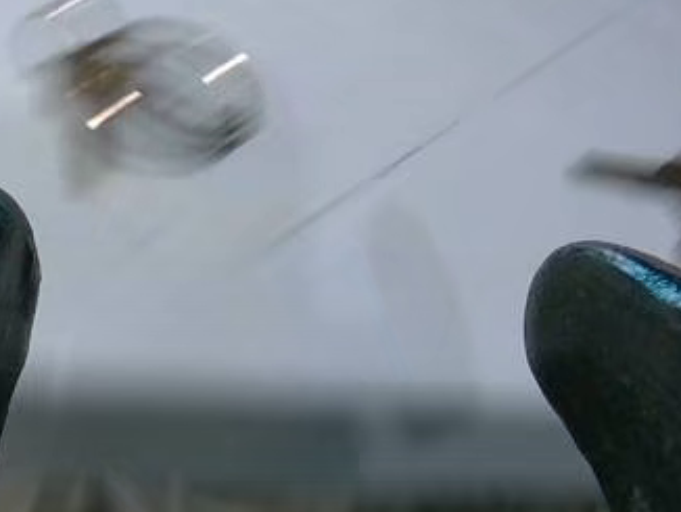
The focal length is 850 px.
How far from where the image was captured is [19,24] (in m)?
0.201

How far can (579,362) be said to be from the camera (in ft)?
0.317

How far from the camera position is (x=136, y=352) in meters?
0.156

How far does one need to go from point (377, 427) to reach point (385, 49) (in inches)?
4.84

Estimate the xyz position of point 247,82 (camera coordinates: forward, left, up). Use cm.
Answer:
(21.9, 2.4, 4.5)

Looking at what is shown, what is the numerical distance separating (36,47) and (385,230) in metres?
0.096

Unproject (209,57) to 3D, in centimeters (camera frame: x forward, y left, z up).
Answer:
(21.9, 3.4, 5.2)

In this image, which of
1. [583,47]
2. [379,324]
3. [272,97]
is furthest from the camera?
[583,47]

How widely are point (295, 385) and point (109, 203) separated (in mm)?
55

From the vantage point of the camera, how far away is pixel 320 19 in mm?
253

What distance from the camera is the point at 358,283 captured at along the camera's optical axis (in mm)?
189

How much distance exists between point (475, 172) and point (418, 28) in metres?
0.064

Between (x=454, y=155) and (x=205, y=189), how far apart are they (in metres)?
0.074

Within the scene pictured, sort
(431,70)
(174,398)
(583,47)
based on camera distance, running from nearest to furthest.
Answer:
(174,398)
(431,70)
(583,47)

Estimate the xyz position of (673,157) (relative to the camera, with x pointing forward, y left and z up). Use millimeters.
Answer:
(267, -99, 30)

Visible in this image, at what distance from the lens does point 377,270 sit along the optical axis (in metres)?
0.193

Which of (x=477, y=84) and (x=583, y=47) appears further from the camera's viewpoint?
(x=583, y=47)

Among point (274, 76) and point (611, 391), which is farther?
point (274, 76)

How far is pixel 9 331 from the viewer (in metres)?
0.089

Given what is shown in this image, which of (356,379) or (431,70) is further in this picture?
(431,70)

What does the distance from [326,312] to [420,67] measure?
0.104m

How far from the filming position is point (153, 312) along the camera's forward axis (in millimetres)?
164

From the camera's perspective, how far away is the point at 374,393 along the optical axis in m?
0.173
